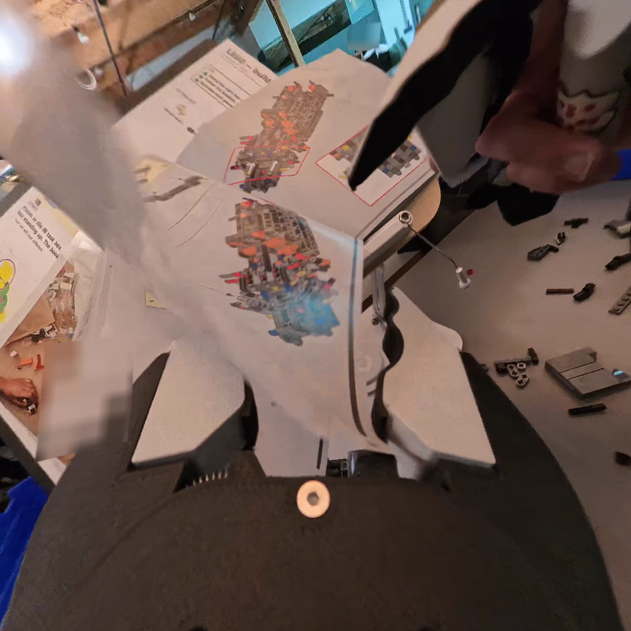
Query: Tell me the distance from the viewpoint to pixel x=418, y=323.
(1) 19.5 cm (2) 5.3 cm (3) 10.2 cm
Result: 3
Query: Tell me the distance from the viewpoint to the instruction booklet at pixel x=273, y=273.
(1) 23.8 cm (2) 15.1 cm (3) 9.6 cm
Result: 3
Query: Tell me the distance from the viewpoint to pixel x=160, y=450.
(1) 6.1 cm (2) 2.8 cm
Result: 1
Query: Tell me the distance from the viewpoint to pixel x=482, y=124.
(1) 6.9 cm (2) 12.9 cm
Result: 2
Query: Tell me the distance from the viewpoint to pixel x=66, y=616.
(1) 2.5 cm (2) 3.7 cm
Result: 2
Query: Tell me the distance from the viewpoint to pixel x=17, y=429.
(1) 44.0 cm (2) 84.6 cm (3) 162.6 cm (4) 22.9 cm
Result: 4
